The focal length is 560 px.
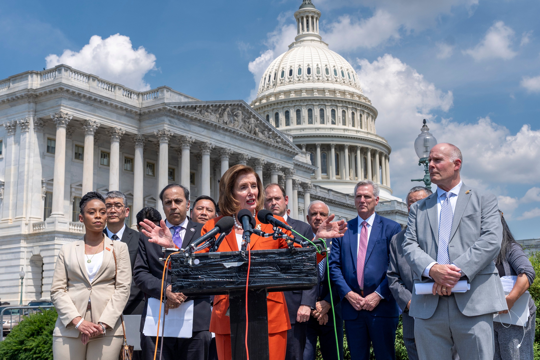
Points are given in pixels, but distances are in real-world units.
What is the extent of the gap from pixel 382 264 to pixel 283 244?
2.48 m

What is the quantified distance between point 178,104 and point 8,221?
13744 millimetres

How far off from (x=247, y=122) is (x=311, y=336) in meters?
41.9

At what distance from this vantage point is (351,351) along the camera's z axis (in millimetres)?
6805

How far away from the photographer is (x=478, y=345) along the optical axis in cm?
489

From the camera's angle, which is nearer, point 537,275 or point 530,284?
point 530,284

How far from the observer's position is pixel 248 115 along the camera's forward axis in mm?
48875

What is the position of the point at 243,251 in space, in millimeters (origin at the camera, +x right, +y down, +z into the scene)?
(-190, 504, 3951)

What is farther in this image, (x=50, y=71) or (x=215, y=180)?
(x=215, y=180)

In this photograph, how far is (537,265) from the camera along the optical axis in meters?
9.58

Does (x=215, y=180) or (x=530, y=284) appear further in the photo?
(x=215, y=180)

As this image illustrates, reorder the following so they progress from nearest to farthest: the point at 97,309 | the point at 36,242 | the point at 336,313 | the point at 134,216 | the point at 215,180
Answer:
the point at 97,309
the point at 336,313
the point at 36,242
the point at 134,216
the point at 215,180

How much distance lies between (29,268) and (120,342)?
3080cm

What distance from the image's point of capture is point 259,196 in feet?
17.6

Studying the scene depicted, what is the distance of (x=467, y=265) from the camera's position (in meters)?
4.89

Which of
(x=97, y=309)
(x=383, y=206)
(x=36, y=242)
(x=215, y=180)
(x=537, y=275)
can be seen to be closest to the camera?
(x=97, y=309)

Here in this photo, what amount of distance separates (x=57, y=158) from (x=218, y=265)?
33.5 m

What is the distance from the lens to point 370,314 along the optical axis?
6.75 m

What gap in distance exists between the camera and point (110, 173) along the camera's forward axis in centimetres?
3762

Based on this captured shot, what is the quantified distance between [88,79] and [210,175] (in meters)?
14.7

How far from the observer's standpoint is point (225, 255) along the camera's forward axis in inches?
157

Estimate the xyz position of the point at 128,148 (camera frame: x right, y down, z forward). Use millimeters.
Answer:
(-10758, -2365, 42250)

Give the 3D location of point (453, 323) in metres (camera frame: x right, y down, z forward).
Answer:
(1.64, 1.28, 4.98)
